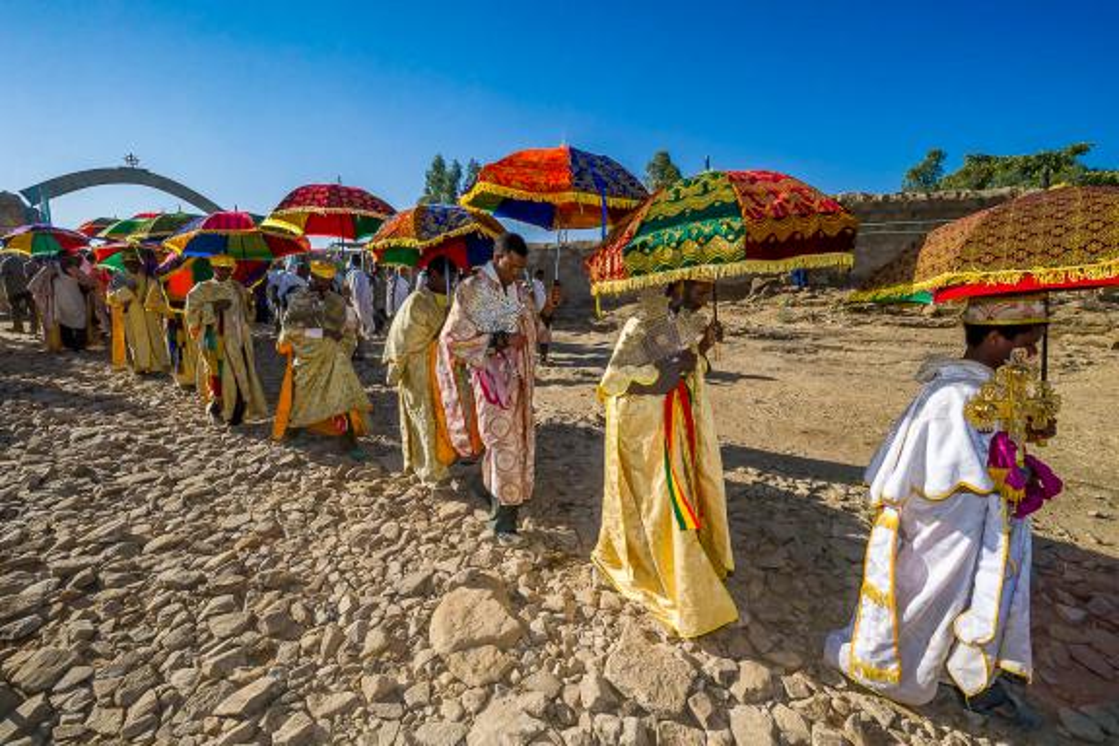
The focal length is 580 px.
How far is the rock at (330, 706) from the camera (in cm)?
251.5
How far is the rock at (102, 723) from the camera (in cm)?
244.2
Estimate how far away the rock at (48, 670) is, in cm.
270.5
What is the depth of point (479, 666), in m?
2.753
